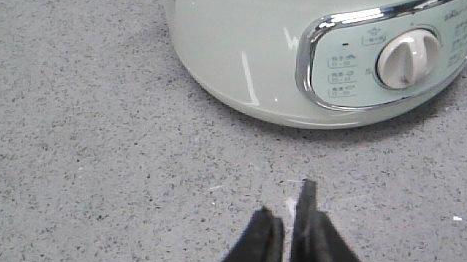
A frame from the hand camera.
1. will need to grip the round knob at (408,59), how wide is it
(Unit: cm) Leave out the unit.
3.9
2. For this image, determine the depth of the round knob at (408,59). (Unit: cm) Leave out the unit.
27.8
